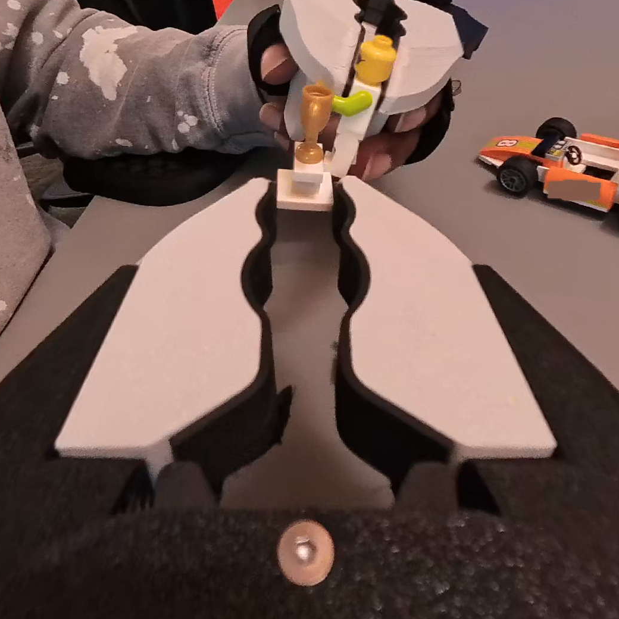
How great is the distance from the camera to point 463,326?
8.3 centimetres

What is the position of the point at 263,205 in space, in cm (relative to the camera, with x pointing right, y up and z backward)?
(-1.1, 2.6, -11.3)

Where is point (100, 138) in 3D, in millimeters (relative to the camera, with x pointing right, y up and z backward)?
(-164, 136, -354)

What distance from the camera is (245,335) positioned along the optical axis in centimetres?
8.1

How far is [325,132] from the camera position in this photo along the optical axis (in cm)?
13.0

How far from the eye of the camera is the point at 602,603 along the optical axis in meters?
0.053

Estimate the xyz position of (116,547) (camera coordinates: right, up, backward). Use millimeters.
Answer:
(-20, -23, -56)

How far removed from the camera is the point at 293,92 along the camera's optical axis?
0.176 m

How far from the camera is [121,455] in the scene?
0.221ft

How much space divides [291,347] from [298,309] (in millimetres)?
22

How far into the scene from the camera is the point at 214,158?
34.2cm

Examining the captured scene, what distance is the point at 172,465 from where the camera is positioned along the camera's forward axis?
66 millimetres

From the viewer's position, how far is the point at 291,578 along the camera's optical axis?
5.5 centimetres
